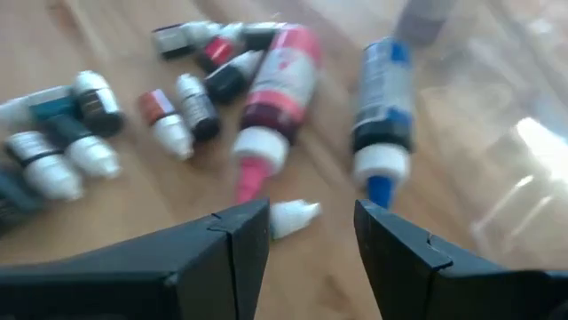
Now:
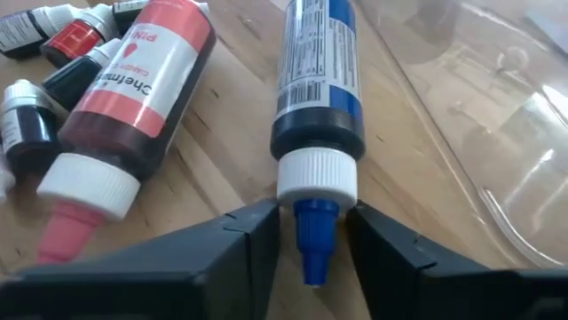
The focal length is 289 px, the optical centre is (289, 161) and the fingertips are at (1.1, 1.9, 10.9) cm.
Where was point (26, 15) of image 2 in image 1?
[180, 28]
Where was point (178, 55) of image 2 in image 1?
[309, 72]
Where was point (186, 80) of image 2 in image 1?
[313, 88]
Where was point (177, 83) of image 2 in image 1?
[309, 89]
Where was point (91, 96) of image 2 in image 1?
[262, 92]
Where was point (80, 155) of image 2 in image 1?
[261, 128]
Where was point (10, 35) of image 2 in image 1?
[168, 41]
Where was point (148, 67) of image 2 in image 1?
[295, 78]
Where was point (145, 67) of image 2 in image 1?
[293, 77]
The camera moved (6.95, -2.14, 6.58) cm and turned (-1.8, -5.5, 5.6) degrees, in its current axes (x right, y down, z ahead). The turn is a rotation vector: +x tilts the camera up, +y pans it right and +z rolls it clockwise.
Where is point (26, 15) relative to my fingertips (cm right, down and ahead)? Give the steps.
Match in image 1: (180, 28)
Lens distortion: small
With the camera's turn undone = (180, 28) rotated by (1.8, 5.5, -5.6) degrees = (197, 31)
Disparity in x = 197 - 26 = 171 px
Pixels from centre = 197 - 289 = -92 px
Depth = (focal length · move right - pixels from centre · move ahead) / disparity = (289 · 6.95 - (-92) · 6.58) / 171 = (2008.55 - (-605.36)) / 171 = 2613.91 / 171 = 15.3 cm
Right of the camera ≈ -14.1 cm
Down from the camera ≈ -7.8 cm
From the fingertips = (right, down, depth) - fingertips = (-14.1, -7.8, 15.3) - (1.1, 1.9, 10.9) = (-15.2, -9.7, 4.4) cm
Between the fingers? no
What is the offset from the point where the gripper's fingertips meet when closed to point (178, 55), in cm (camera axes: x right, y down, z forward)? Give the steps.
Match in image 1: (309, 72)
Lens distortion: small
With the camera's turn undone = (309, 72) rotated by (1.8, 5.5, -5.6) degrees = (328, 58)
Disparity in x = 328 - 178 = 150 px
Pixels from centre = 328 - 289 = 39 px
Depth = (focal length · move right - pixels from centre · move ahead) / disparity = (289 · 6.95 - 39 · 6.58) / 150 = (2008.55 - 256.62) / 150 = 1751.93 / 150 = 11.7 cm
Right of the camera = (x - centre x) · depth / focal length = (178 - 289) · 11.7 / 289 = -4.5 cm
Down from the camera = (y - centre y) · depth / focal length = (55 - 161) · 11.7 / 289 = -4.3 cm
From the fingertips = (right, down, depth) - fingertips = (-4.5, -4.3, 11.7) - (1.1, 1.9, 10.9) = (-5.6, -6.2, 0.8) cm
Between the fingers? no
